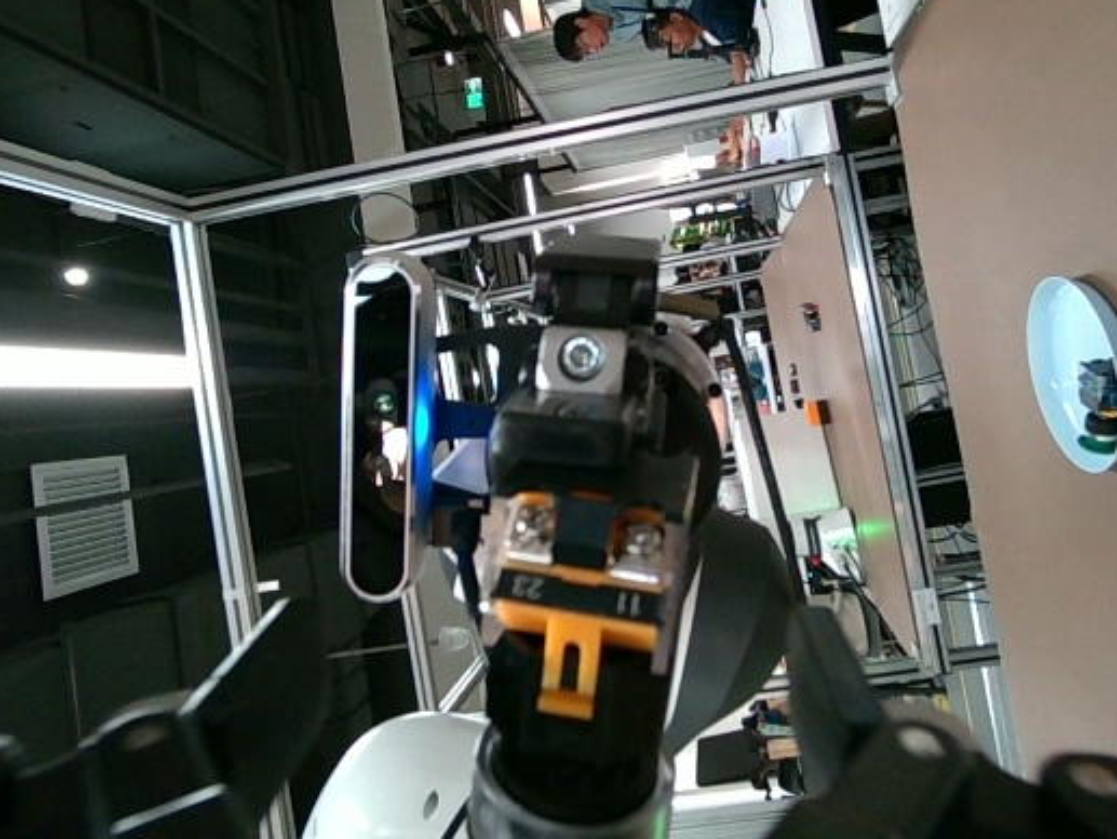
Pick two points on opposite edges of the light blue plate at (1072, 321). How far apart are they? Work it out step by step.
Physical size: about 18.0 cm
Opposite edges: (1065, 279), (1103, 470)
Size in the image = sqrt((1103 - 1065)^2 + (470 - 279)^2) = 195 px
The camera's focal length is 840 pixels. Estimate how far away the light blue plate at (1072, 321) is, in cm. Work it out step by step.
Depth = focal length * physical size / size in the image = 840 * 18.0 / 195 = 77.5 cm
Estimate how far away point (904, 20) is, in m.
1.162
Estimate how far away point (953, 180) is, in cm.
109.2
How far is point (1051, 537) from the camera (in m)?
0.963
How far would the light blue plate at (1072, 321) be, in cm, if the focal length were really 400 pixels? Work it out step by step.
Depth = focal length * physical size / size in the image = 400 * 18.0 / 195 = 36.9 cm
